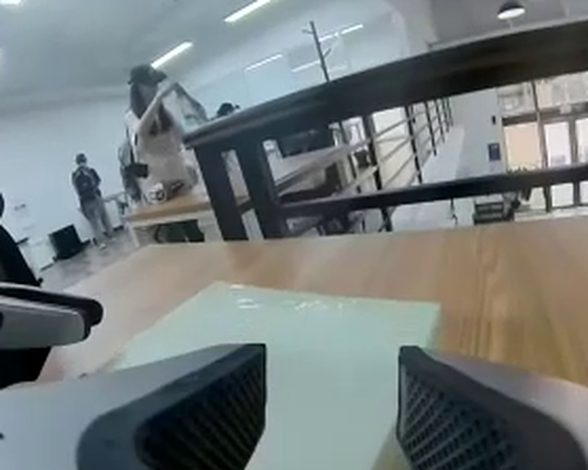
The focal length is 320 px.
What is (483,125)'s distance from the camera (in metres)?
6.454

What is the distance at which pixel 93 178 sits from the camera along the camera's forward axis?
17.136 ft

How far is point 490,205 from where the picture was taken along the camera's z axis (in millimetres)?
7142

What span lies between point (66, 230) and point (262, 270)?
238.94 inches

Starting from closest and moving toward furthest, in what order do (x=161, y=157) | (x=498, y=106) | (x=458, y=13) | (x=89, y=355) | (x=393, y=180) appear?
1. (x=89, y=355)
2. (x=161, y=157)
3. (x=393, y=180)
4. (x=458, y=13)
5. (x=498, y=106)

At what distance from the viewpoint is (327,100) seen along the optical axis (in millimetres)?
558

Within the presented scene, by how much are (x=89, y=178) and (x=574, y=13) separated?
939.9 cm

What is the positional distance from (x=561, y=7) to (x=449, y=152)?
396.0 centimetres

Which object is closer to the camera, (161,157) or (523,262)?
(523,262)

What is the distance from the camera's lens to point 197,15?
503.3 cm

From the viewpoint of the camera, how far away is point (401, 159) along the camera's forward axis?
2.882m

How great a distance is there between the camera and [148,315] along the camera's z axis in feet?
1.637

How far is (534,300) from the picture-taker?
0.254 metres

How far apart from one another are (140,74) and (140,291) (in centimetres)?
163.4

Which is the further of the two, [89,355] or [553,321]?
[89,355]

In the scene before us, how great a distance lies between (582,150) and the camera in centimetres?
559.2

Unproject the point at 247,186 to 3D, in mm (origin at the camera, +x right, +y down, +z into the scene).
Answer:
(-111, -113, 747)

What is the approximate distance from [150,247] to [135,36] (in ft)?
20.851

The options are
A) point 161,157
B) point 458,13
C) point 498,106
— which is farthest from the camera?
point 498,106

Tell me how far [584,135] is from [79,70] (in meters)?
10.955

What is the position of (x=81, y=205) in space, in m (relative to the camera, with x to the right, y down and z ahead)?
(-3.765, -0.430, 5.158)

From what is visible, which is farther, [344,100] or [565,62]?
[344,100]

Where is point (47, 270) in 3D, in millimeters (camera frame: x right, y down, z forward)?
(-4110, 693, 4742)
